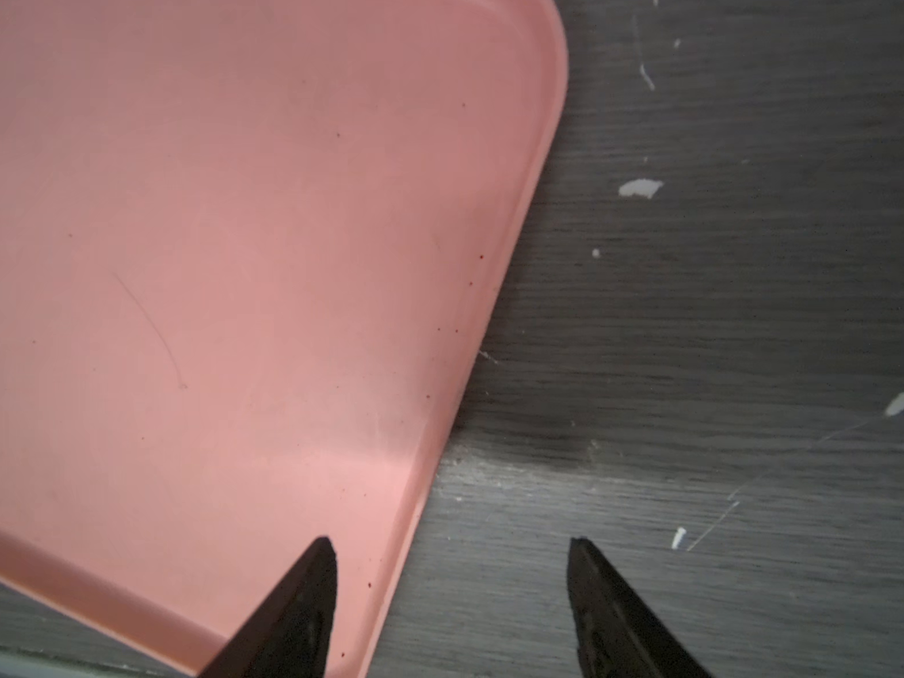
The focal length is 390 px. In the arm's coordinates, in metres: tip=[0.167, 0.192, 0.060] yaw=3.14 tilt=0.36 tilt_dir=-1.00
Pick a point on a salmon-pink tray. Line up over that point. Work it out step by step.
Salmon-pink tray: at (229, 180)
Where the gripper would land: (477, 460)
Offset right in the image ≈ -0.080 m
Offset up in the image ≈ 0.091 m
Image right, in the arm's axes = (cos(yaw), sin(yaw)) = (cos(3.14), sin(3.14)) = (-1.000, 0.002)
Image up, in the arm's axes = (-sin(yaw), cos(yaw)) = (-0.002, -1.000)
Move = offset right · image right + offset up · image up = -0.080 · (-1.000, 0.002) + 0.091 · (-0.002, -1.000) = (0.080, -0.091) m
New position = tip + move = (0.167, 0.192) + (0.080, -0.091) = (0.247, 0.101) m
Length of the move = √(0.080² + (-0.091)²) = 0.121 m
Lined up before moving (within 0.02 m)? 0.121 ≥ 0.02, so no
